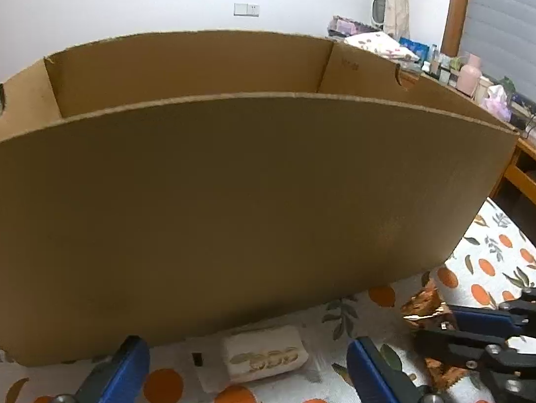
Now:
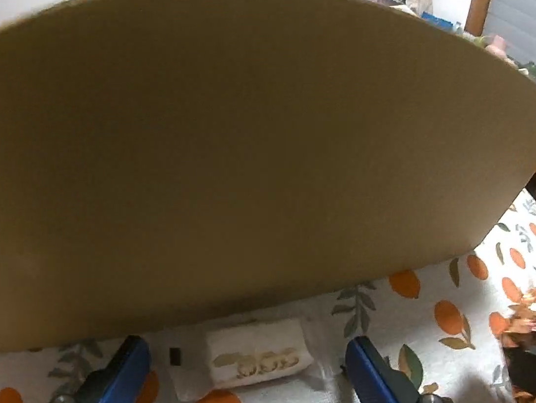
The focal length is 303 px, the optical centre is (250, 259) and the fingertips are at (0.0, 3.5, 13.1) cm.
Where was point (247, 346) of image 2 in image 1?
[257, 346]
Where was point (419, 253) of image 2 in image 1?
[394, 269]
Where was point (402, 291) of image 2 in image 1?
[380, 301]
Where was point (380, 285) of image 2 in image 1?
[361, 297]
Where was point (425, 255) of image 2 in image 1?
[400, 270]
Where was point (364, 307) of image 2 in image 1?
[348, 316]
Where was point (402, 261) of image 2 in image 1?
[381, 276]
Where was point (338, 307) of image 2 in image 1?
[327, 316]
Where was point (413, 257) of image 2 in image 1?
[390, 272]
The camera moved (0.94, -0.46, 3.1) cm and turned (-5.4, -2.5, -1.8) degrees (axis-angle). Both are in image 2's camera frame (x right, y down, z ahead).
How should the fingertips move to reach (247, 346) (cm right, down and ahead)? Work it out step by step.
Same point in image 1: (257, 346)
Lens distortion: small
With the camera's turn undone = (257, 346) rotated by (5.4, 2.5, 1.8) degrees = (268, 316)
Shift in y = 316 - 346 = -30 px
Pixels from centre = 316 - 259 = 57 px
Depth = (focal length * move down - pixels from centre * move ahead) / shift = (303 * (-0.46) - 57 * 3.1) / (-30) = (-139.38 - 176.7) / (-30) = -316.08 / (-30) = 10.5 cm
Right of the camera = (x - centre x) * depth / focal length = (247 - 250) * 10.5 / 303 = -0.1 cm
Down from the camera = (y - centre y) * depth / focal length = (346 - 259) * 10.5 / 303 = 3.0 cm
From the fingertips = (right, down, depth) - fingertips = (-0.1, 3.0, 10.5) - (0.0, 3.5, 13.1) = (-0.1, -0.5, -2.6) cm
Between the fingers? maybe
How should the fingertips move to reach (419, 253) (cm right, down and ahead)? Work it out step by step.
Same point in image 1: (394, 269)
Lens distortion: too large to triangulate
Estimated depth ≈ 13.6 cm
Right of the camera ≈ 8.5 cm
Down from the camera ≈ -0.3 cm
From the fingertips = (right, down, depth) - fingertips = (8.5, -0.3, 13.6) - (0.0, 3.5, 13.1) = (8.5, -3.8, 0.5) cm
Between the fingers? no
